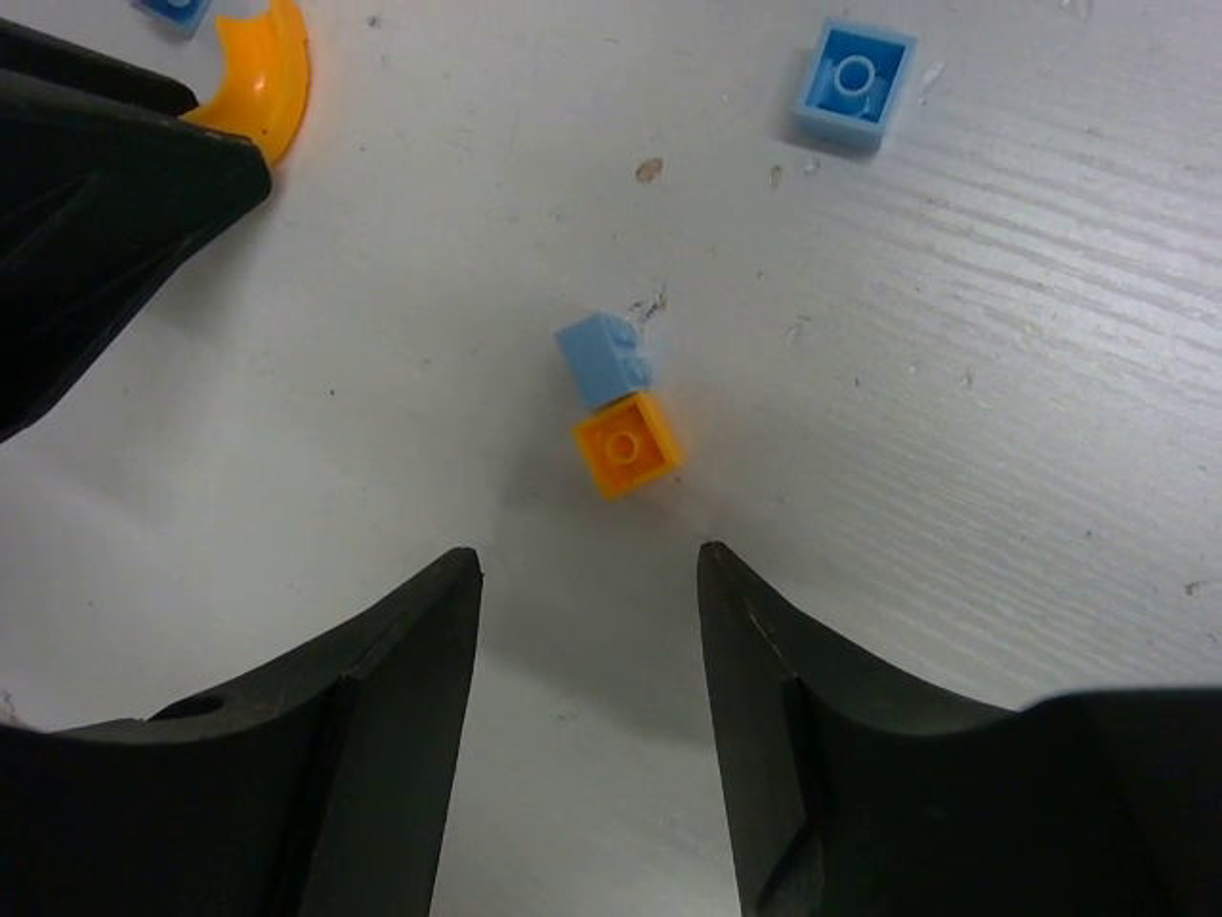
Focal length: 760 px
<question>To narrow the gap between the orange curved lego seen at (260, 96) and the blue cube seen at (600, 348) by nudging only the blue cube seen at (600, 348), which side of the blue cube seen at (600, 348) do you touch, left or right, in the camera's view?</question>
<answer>right</answer>
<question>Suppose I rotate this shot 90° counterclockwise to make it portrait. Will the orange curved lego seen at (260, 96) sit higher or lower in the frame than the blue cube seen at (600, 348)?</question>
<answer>lower</answer>
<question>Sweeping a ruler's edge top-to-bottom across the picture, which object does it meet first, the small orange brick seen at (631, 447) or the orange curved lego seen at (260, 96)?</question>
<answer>the orange curved lego</answer>
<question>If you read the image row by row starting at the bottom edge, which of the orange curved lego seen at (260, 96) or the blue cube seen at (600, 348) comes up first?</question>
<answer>the blue cube</answer>
